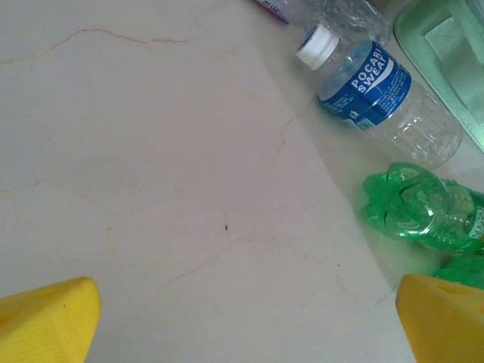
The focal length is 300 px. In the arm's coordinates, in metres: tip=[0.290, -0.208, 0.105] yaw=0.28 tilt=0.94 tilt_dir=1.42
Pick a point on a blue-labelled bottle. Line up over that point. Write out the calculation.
Blue-labelled bottle: at (370, 91)
Going straight down, the gripper lands at: (169, 294)
Gap right in the picture ≈ 0.130 m
Gap up in the picture ≈ 0.148 m
Picture right, in the arm's axes = (cos(yaw), sin(yaw)) = (cos(0.28), sin(0.28)) = (0.961, 0.276)
Picture up, in the arm's axes = (-sin(yaw), cos(yaw)) = (-0.276, 0.961)
Move = gap right × picture right + gap up × picture up = 0.130 × (0.961, 0.276) + 0.148 × (-0.276, 0.961) = (0.084, 0.178) m
Goal = tip + move = (0.290, -0.208) + (0.084, 0.178) = (0.374, -0.030) m
Length of the move = √(0.084² + 0.178²) = 0.197 m
Lined up to begin with (within 0.02 m)? 0.197 ≥ 0.02, so no
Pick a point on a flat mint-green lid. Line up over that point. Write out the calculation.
Flat mint-green lid: at (445, 44)
Going straight down, the gripper lands at: (169, 294)
Gap right in the picture ≈ 0.290 m
Gap up in the picture ≈ 0.275 m
Picture right, in the arm's axes = (cos(yaw), sin(yaw)) = (cos(0.28), sin(0.28)) = (0.961, 0.276)
Picture up, in the arm's axes = (-sin(yaw), cos(yaw)) = (-0.276, 0.961)
Move = gap right × picture right + gap up × picture up = 0.290 × (0.961, 0.276) + 0.275 × (-0.276, 0.961) = (0.203, 0.344) m
Goal = tip + move = (0.290, -0.208) + (0.203, 0.344) = (0.493, 0.136) m
Length of the move = √(0.203² + 0.344²) = 0.399 m
Lined up to begin with (within 0.02 m)? 0.399 ≥ 0.02, so no
